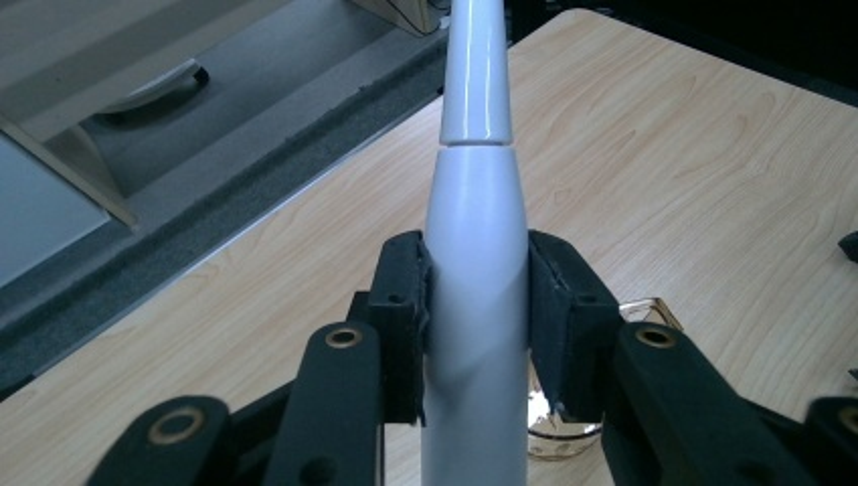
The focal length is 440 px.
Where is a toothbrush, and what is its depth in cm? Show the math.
Location: (476, 282)
Opposite edges: (425, 242), (527, 242)
Apparent span = 527 - 425 = 102 px
True span ≈ 2.2 cm
Distance from the camera = focal length × true span / apparent span = 440 × 2.2 / 102 = 9.5 cm
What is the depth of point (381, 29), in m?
1.63
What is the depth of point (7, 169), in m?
1.03
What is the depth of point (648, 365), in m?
0.06
